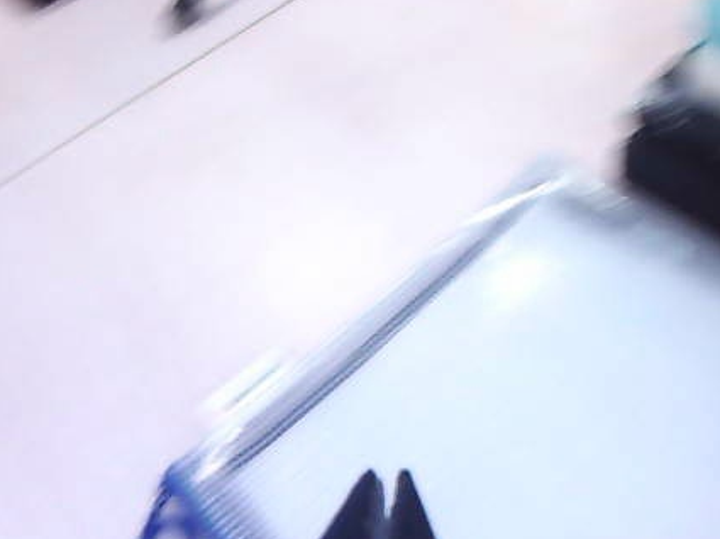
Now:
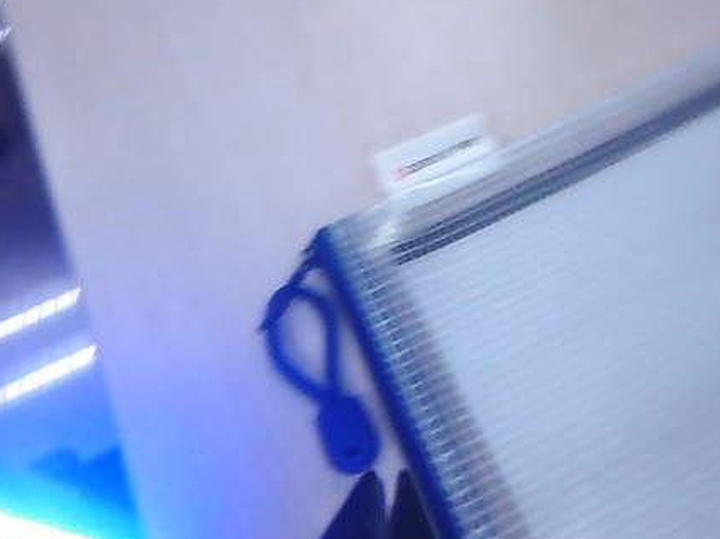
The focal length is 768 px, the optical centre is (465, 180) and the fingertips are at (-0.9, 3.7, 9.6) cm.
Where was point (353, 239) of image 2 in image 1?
[194, 466]
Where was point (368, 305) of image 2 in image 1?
[212, 512]
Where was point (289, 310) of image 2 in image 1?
[158, 538]
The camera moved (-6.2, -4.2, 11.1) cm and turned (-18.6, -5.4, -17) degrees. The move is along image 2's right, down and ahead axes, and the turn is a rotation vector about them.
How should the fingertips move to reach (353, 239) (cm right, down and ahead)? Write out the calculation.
Match in image 1: (194, 466)
Lens distortion: small
Without the rotation = (194, 466) rotated by (18.6, 5.4, 17) degrees = (253, 131)
Disparity in y = 131 - 239 = -108 px
Pixels from centre = 131 - 180 = -49 px
Depth = (focal length * move down - pixels from centre * move ahead) / disparity = (768 * (-4.2) - (-49) * 11.1) / (-108) = (-3225.6 - (-543.9)) / (-108) = -2681.7 / (-108) = 24.8 cm
Right of the camera = (x - centre x) * depth / focal length = (353 - 465) * 24.8 / 768 = -3.6 cm
Down from the camera = (y - centre y) * depth / focal length = (239 - 180) * 24.8 / 768 = 1.9 cm
From the fingertips = (right, down, depth) - fingertips = (-3.6, 1.9, 24.8) - (-0.9, 3.7, 9.6) = (-2.7, -1.8, 15.2) cm
If I closed now, would that point be between the fingertips? no
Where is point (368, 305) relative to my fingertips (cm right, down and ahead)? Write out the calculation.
Match in image 1: (212, 512)
Lens distortion: small
Without the rotation = (212, 512) rotated by (18.6, 5.4, 17) degrees = (261, 174)
Disparity in y = 174 - 305 = -131 px
Pixels from centre = 174 - 180 = -6 px
Depth = (focal length * move down - pixels from centre * move ahead) / disparity = (768 * (-4.2) - (-6) * 11.1) / (-131) = (-3225.6 - (-66.6)) / (-131) = -3159 / (-131) = 24.1 cm
Right of the camera = (x - centre x) * depth / focal length = (368 - 465) * 24.1 / 768 = -3.0 cm
Down from the camera = (y - centre y) * depth / focal length = (305 - 180) * 24.1 / 768 = 3.9 cm
From the fingertips = (right, down, depth) - fingertips = (-3.0, 3.9, 24.1) - (-0.9, 3.7, 9.6) = (-2.1, 0.2, 14.5) cm
If I closed now, would that point be between the fingertips? no
